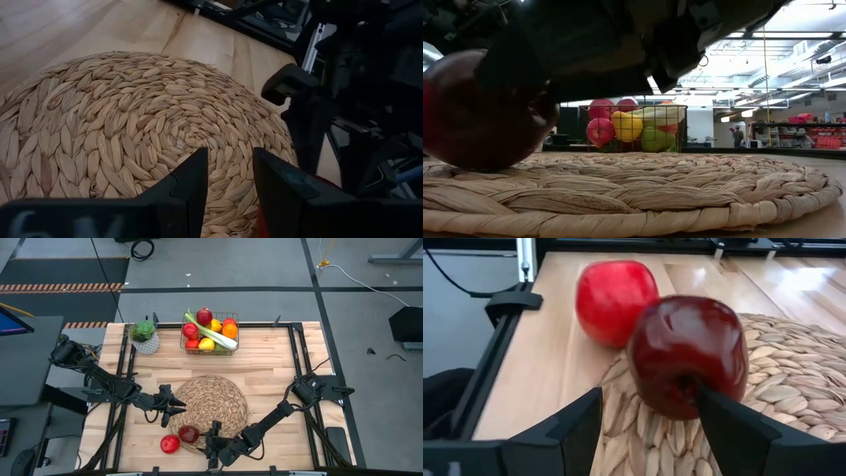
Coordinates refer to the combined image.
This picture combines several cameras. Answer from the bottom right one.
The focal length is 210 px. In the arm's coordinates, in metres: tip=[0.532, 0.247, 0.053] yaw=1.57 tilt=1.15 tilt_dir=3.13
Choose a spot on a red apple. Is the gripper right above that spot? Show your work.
Red apple: at (615, 301)
Going straight down, the gripper lands at: (647, 435)
Gap right in the image ≈ -0.026 m
Gap up in the image ≈ 0.090 m
Image right, in the arm's axes = (cos(yaw), sin(yaw)) = (cos(1.57), sin(1.57)) = (0.001, 1.000)
Image up, in the arm's axes = (-sin(yaw), cos(yaw)) = (-1.000, 0.001)
Move = gap right × image right + gap up × image up = -0.026 × (0.001, 1.000) + 0.090 × (-1.000, 0.001) = (-0.090, -0.026) m
New position = tip + move = (0.532, 0.247) + (-0.090, -0.026) = (0.442, 0.221) m
Distance to move = √((-0.090)² + (-0.026)²) = 0.094 m
Lined up (within 0.02 m)? 0.094 ≥ 0.02, so no
